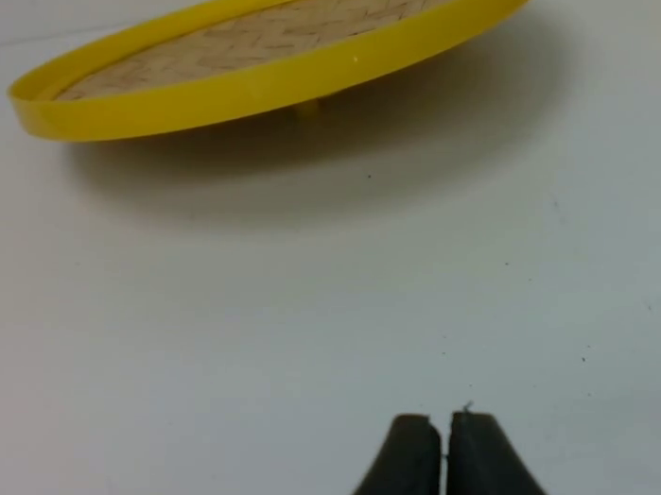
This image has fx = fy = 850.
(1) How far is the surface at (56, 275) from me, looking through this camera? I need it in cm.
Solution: 38.9 cm
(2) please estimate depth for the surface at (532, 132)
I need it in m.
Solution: 0.404 m
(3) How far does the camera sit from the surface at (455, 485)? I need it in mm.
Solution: 96 mm
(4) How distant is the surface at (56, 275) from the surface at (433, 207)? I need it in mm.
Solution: 167 mm
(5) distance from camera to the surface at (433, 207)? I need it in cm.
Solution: 37.4 cm
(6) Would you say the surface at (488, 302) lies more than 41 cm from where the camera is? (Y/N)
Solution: N
